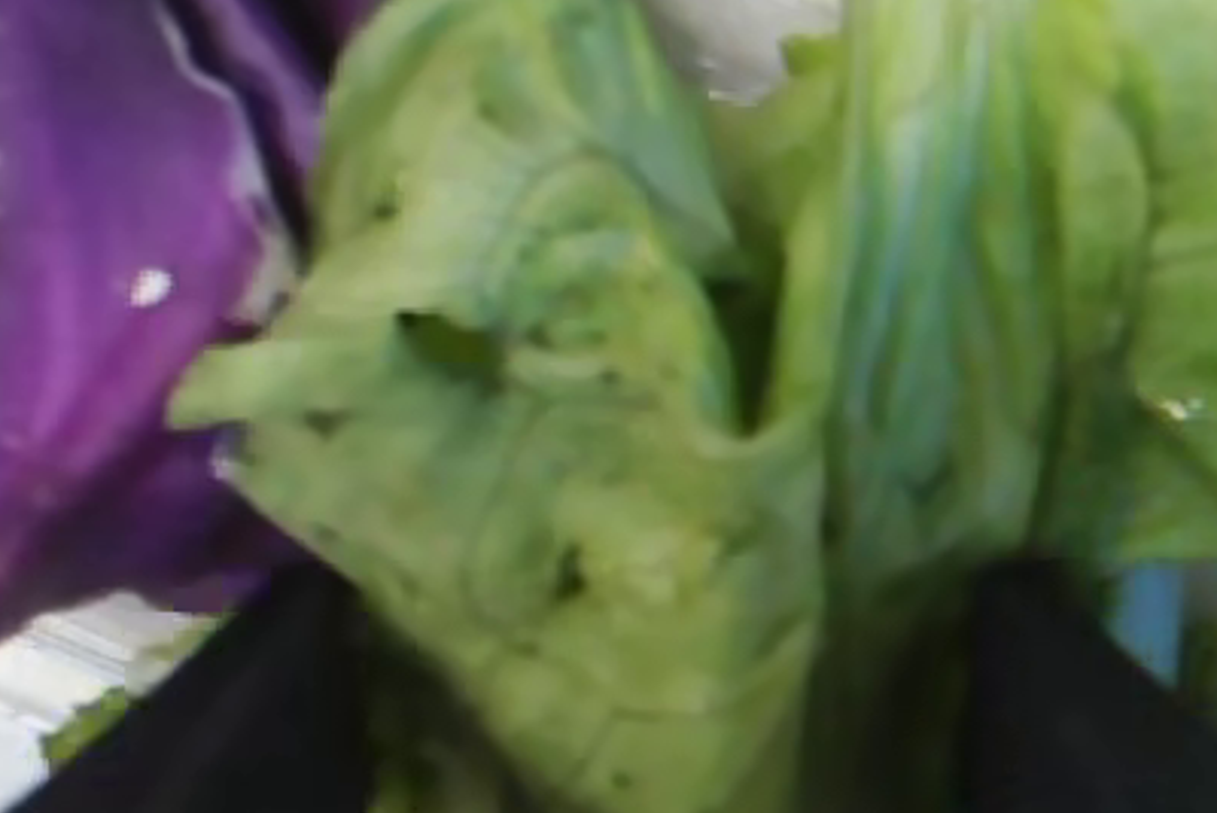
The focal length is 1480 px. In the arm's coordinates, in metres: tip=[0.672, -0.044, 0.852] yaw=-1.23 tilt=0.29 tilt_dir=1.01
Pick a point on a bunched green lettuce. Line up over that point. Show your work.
Bunched green lettuce: at (692, 473)
Where the gripper would land: (666, 684)
Offset right in the image ≈ 0.005 m
Offset up in the image ≈ 0.024 m
Image right, in the arm's axes = (cos(yaw), sin(yaw)) = (cos(-1.23), sin(-1.23)) = (0.334, -0.942)
Image up, in the arm's axes = (-sin(yaw), cos(yaw)) = (0.942, 0.334)
Move = offset right * image right + offset up * image up = 0.005 * (0.334, -0.942) + 0.024 * (0.942, 0.334) = (0.024, 0.003) m
Goal = tip + move = (0.672, -0.044) + (0.024, 0.003) = (0.696, -0.041) m
Length of the move = sqrt(0.024^2 + 0.003^2) = 0.024 m
Lined up before the move (within 0.02 m)? 0.024 >= 0.02, so no
